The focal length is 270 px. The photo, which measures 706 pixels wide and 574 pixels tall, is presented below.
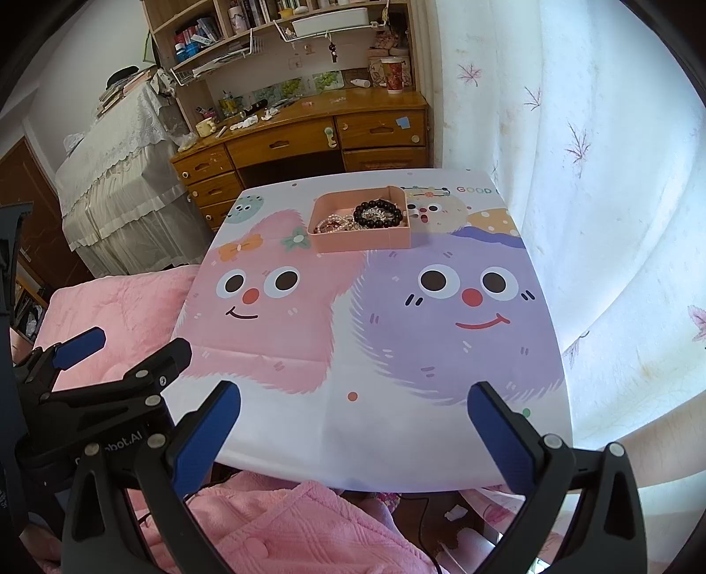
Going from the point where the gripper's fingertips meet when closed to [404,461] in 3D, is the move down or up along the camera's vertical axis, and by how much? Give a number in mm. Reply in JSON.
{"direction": "down", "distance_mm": 148}

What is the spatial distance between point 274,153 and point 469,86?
31.96 inches

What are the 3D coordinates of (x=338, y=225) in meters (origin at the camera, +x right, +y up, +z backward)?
(-0.030, 0.148, -0.496)

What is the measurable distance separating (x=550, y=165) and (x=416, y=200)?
29.9cm

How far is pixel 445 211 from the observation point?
493mm

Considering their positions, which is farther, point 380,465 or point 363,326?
point 363,326

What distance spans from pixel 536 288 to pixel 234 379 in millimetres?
497

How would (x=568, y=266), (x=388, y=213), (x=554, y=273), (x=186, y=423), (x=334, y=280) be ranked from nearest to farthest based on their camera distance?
1. (x=186, y=423)
2. (x=568, y=266)
3. (x=554, y=273)
4. (x=334, y=280)
5. (x=388, y=213)

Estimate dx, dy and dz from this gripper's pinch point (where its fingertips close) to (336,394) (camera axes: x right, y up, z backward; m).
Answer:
(-0.024, -0.080, -0.206)

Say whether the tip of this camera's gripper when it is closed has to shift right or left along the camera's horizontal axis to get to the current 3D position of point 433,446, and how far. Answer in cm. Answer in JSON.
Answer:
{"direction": "right", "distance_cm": 9.3}

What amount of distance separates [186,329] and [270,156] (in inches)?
33.82

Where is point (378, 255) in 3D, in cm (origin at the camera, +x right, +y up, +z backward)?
(4.2, 8.3, -45.2)

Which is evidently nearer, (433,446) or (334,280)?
(433,446)

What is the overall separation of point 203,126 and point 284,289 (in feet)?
3.725

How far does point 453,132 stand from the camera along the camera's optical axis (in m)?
0.552

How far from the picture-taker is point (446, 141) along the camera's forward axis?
0.589 m

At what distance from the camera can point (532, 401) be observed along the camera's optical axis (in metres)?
0.279

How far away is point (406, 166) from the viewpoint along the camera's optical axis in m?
0.979

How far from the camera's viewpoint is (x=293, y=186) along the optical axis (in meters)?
0.633

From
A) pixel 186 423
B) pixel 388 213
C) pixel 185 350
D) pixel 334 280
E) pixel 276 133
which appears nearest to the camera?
pixel 186 423

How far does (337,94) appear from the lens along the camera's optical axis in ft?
3.222

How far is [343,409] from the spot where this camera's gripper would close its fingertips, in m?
0.216

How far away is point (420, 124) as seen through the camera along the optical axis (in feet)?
2.682

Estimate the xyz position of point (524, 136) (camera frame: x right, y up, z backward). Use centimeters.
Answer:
(29.1, 28.6, -32.4)

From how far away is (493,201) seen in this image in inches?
19.52

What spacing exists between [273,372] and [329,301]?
138 millimetres

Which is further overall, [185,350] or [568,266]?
[568,266]
